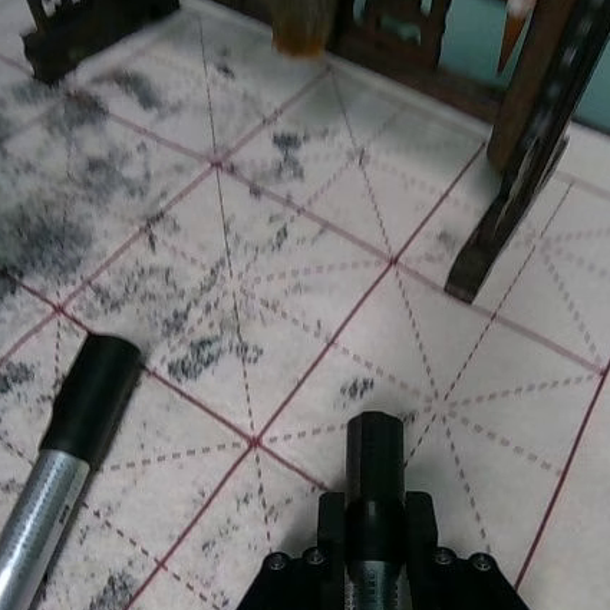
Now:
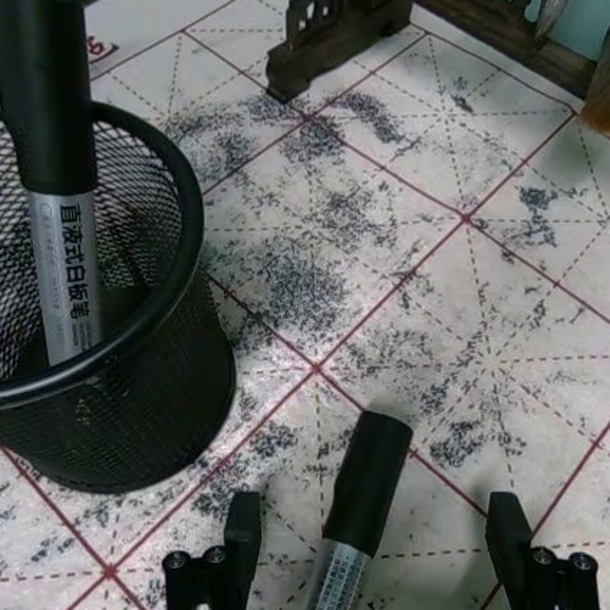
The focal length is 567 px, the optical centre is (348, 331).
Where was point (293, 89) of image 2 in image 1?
[57, 71]
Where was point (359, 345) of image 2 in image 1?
[104, 284]
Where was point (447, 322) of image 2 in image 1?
[191, 254]
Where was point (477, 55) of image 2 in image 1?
[243, 28]
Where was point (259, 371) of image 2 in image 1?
[1, 318]
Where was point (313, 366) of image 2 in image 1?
[55, 308]
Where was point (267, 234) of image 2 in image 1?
[21, 199]
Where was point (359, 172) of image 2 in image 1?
[119, 136]
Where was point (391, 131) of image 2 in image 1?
[153, 99]
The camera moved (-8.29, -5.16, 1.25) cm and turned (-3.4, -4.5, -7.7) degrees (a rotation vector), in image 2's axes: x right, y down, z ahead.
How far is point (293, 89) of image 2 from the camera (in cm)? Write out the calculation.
Match in image 1: (57, 71)
Lens distortion: small
Corrected for the turn = (57, 71) rotated by (3.4, 4.5, 7.7) degrees = (142, 5)
Shift in x = 142 - 293 = -151 px
Pixels from centre = 142 - 348 = -206 px
Depth = (focal length * move right - pixels from centre * move ahead) / shift = (567 * (-8.29) - (-206) * 1.25) / (-151) = (-4700.43 - (-257.5)) / (-151) = -4442.93 / (-151) = 29.4 cm
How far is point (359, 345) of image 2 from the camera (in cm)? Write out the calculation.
Match in image 1: (104, 284)
Lens distortion: small
Corrected for the turn = (104, 284) rotated by (3.4, 4.5, 7.7) degrees = (164, 223)
Shift in x = 164 - 359 = -195 px
Pixels from centre = 164 - 348 = -184 px
Depth = (focal length * move right - pixels from centre * move ahead) / shift = (567 * (-8.29) - (-184) * 1.25) / (-195) = (-4700.43 - (-230)) / (-195) = -4470.43 / (-195) = 22.9 cm
